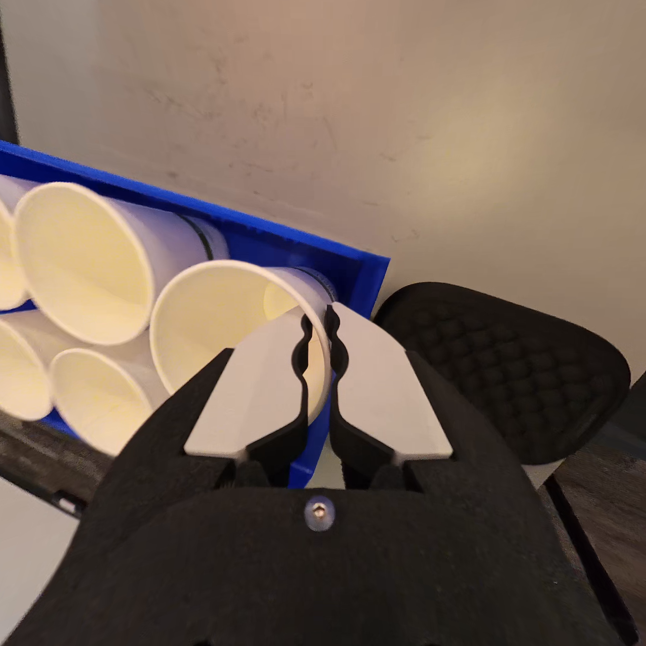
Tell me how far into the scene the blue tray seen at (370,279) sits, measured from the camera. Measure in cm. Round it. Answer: The blue tray seen at (370,279) sits about 16 centimeters away.
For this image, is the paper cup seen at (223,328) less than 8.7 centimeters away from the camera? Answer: No
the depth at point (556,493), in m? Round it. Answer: I'd estimate 0.60 meters.
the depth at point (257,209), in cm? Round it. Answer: 23 centimeters or so.
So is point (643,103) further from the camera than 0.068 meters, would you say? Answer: Yes
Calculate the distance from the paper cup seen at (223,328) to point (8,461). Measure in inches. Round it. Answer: Roughly 132 inches.
